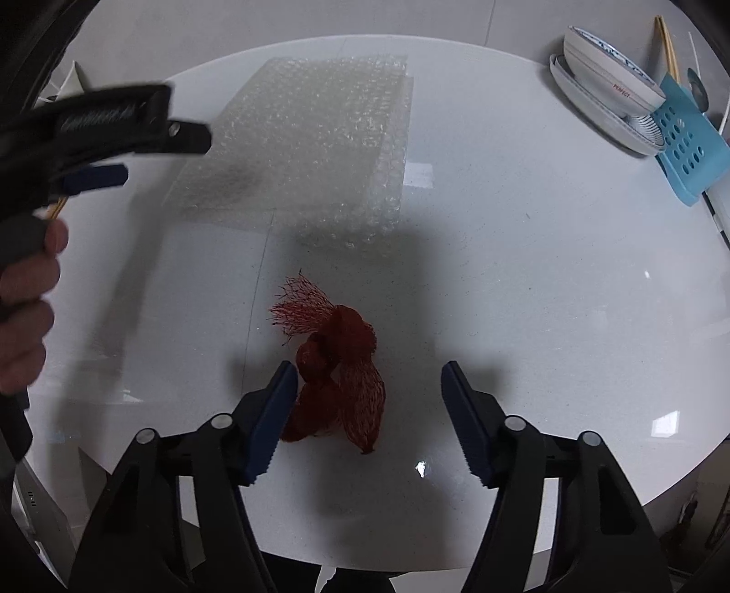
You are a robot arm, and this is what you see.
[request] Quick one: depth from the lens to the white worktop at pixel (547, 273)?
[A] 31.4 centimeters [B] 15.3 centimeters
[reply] [B]
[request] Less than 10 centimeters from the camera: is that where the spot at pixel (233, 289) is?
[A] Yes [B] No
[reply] [B]
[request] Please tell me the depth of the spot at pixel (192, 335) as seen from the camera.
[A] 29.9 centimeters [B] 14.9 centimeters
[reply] [B]
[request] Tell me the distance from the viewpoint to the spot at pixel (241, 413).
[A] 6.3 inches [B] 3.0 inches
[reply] [B]
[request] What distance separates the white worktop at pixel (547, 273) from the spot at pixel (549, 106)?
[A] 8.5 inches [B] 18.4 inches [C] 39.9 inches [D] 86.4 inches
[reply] [A]
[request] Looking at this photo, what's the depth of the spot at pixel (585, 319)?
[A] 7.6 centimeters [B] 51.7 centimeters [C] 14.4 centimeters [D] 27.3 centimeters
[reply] [C]
